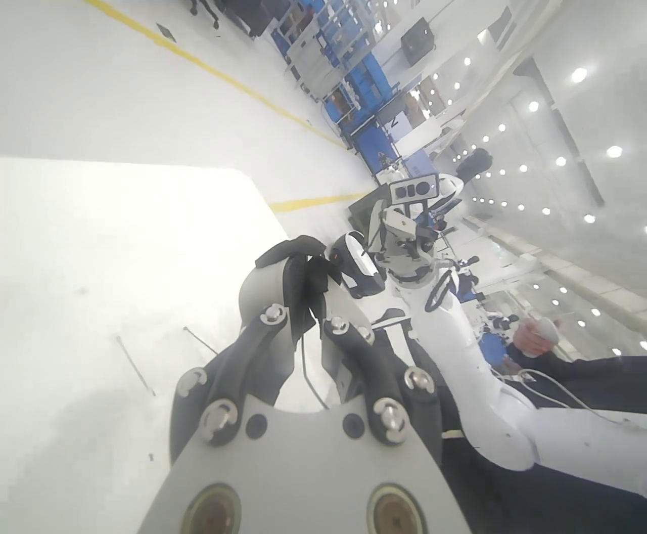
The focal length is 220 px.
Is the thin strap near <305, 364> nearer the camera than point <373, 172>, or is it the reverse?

Going with the thin strap near <305, 364>.

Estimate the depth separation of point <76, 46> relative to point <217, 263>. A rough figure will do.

Around 0.7 meters deeper.

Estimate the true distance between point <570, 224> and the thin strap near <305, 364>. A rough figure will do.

They're about 7.4 meters apart.

